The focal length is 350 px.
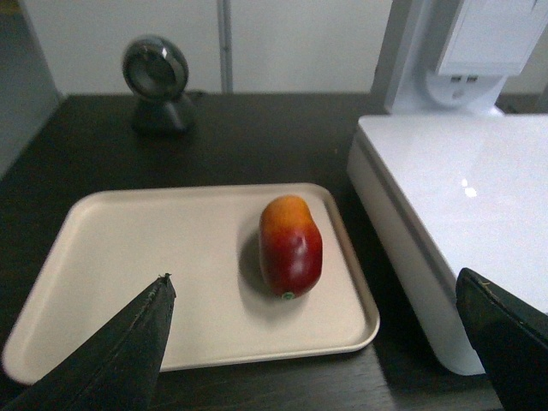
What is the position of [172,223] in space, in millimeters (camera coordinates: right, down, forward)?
(-124, 12, 387)

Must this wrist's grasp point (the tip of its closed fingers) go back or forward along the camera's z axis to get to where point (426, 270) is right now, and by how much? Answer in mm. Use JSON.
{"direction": "forward", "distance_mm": 171}

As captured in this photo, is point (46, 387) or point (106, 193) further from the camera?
point (106, 193)

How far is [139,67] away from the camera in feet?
1.58

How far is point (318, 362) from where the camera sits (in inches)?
10.96

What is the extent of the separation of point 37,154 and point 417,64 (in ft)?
1.76

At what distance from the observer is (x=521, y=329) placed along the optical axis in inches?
2.93

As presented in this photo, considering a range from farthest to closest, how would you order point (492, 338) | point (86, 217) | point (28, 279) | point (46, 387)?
point (86, 217) → point (28, 279) → point (492, 338) → point (46, 387)

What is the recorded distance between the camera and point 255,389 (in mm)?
260

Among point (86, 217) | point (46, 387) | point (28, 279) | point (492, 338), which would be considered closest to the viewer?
point (46, 387)

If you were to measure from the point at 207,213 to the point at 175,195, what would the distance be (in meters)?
0.05

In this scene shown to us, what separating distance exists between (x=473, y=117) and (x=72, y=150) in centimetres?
54.9

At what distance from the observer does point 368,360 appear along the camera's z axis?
282 millimetres

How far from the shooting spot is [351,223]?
0.40m

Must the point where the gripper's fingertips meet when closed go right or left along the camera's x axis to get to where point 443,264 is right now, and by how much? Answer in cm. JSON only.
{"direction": "right", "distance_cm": 10.9}

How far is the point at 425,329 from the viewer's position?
0.28 m

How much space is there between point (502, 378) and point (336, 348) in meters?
0.21

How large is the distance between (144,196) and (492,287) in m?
0.39

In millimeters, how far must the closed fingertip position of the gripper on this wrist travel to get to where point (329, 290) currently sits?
235

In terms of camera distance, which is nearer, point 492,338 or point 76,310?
point 492,338

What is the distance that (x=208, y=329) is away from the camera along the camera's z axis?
29.2cm

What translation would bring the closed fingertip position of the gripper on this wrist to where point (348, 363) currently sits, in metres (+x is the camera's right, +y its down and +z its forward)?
(0.045, 0.100, 0.179)

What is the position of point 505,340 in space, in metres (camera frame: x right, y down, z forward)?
(0.052, 0.030, 0.080)

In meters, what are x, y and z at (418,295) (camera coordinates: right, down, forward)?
(0.113, 0.069, 0.288)

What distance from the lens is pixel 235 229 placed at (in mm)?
382

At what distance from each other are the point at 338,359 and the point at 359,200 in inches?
8.27

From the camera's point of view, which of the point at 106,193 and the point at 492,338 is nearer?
the point at 492,338
